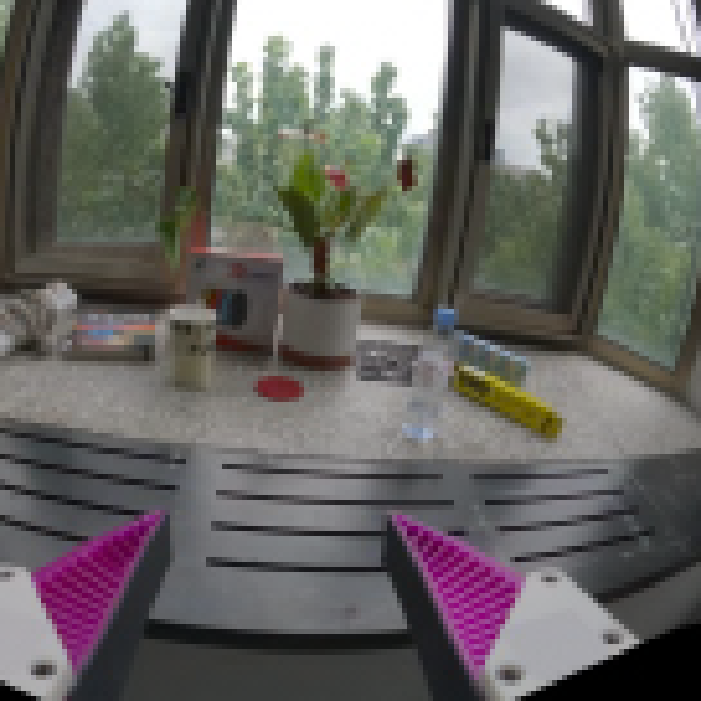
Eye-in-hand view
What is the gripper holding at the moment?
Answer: The gripper isn't holding anything.
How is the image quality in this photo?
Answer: The photo is blurry and low in detail, with a bright sky behind the windows.
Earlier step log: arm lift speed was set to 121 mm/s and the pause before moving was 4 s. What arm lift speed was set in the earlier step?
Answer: The arm lift speed was set to 121 mm/s.
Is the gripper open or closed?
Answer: The gripper is open, with its two fingers spread apart.
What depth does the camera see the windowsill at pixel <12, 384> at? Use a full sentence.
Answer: Looking through the camera, the windowsill at pixel <12, 384> is about 64.2 centimetres away.
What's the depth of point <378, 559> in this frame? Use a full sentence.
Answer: Relative to the camera, point <378, 559> sits at a depth of 47.6 centimetres.
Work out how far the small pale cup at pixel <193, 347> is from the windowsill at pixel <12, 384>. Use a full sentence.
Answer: The Euclidean distance from the small pale cup at pixel <193, 347> to the windowsill at pixel <12, 384> measures 35.2 centimetres.
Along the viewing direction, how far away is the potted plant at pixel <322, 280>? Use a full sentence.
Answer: The estimated depth of the potted plant at pixel <322, 280> from the camera is 95.8 centimetres.
